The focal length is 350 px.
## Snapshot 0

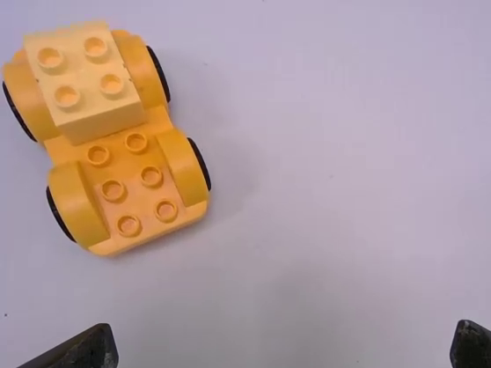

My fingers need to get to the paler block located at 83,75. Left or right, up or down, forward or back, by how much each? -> Left by 7.7 cm; up by 6.4 cm; forward by 6.9 cm
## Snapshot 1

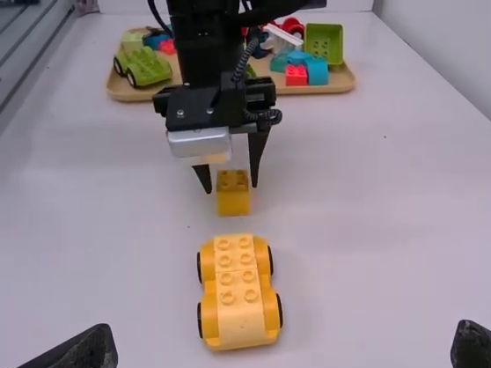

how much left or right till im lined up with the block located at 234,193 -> Left by 4.9 cm
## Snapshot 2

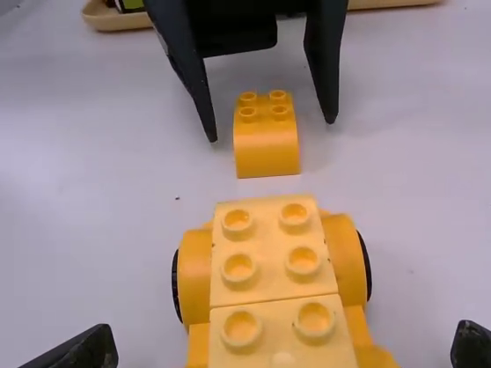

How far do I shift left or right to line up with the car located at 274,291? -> Left by 0.3 cm
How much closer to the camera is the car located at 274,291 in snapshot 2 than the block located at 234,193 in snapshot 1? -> 25.4 cm
